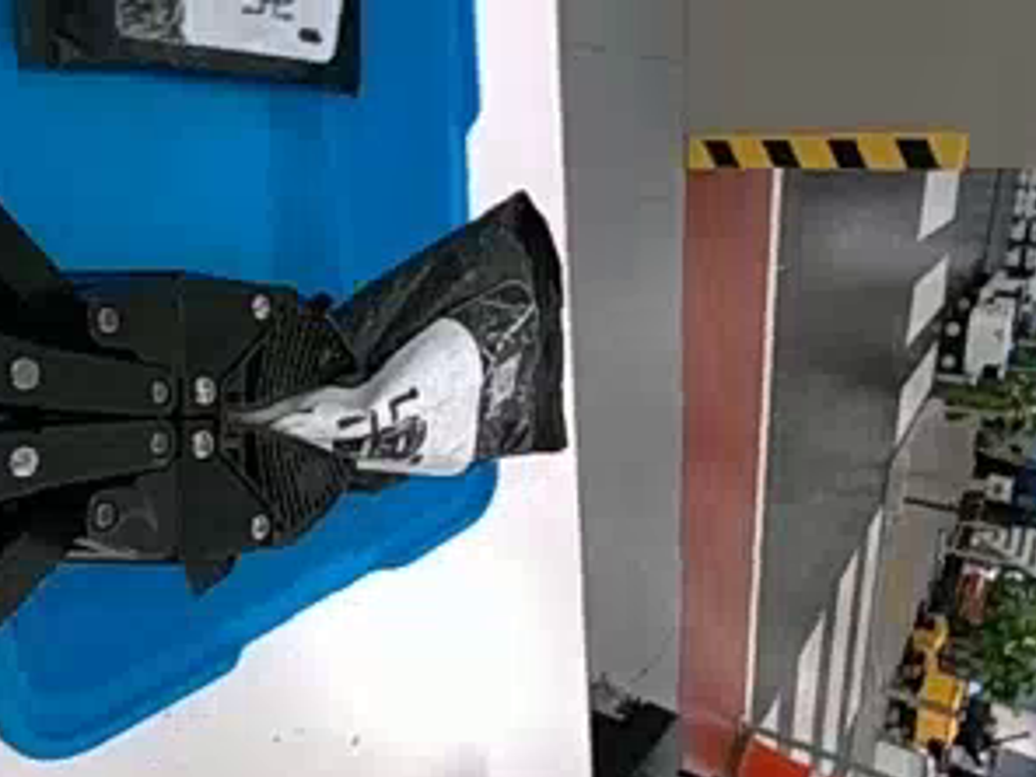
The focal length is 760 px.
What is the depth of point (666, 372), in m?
2.49
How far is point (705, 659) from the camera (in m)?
3.38
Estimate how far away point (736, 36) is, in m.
2.17
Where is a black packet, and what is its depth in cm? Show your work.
Pixel: (250, 40)
Edge pixels: (19, 47), (358, 47)
Apparent size = 358 − 19 = 339 px
Physical size ≈ 13.3 cm
Depth = focal length × physical size / apparent size = 760 × 13.3 / 339 = 29.8 cm
